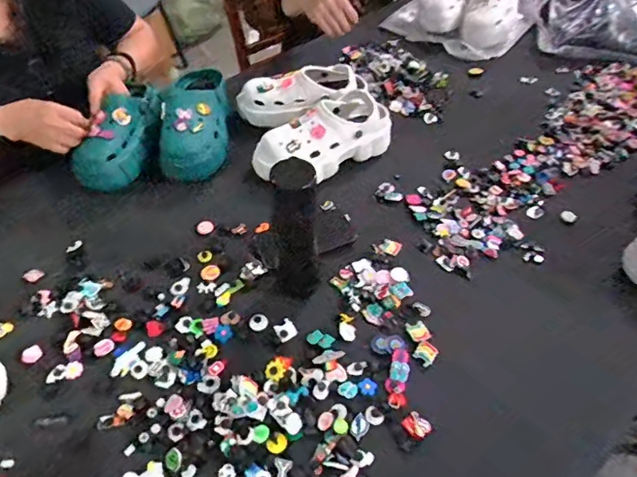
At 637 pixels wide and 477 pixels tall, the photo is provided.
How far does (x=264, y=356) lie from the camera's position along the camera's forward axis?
2.292 ft

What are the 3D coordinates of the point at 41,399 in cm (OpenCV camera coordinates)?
(-36.9, 21.5, 66.0)

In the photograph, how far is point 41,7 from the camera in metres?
0.928

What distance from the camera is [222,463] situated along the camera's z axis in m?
0.606

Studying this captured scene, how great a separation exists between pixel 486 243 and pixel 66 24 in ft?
2.923

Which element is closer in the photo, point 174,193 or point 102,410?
point 102,410

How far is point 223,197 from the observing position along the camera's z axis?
890mm

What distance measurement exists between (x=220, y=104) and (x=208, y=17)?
1.647 metres

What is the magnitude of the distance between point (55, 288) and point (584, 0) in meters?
1.296

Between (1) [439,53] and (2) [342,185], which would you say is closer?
(2) [342,185]

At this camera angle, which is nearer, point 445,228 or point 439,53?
point 445,228

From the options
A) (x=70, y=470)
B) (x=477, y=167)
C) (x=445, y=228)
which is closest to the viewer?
(x=70, y=470)

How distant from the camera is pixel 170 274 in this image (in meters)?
0.789

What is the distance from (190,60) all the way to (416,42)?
1.702m

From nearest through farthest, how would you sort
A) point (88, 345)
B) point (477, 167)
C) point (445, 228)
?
point (88, 345) < point (445, 228) < point (477, 167)

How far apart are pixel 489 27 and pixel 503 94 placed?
20.3cm

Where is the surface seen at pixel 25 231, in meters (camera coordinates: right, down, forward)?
(-0.513, -0.012, 0.866)

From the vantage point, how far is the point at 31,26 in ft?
3.031

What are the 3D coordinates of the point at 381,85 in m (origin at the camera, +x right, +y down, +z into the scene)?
(0.137, -0.333, 1.076)

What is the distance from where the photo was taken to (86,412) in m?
0.649

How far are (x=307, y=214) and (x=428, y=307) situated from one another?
26.3 cm

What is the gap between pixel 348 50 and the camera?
3.868 ft

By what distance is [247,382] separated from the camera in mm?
662
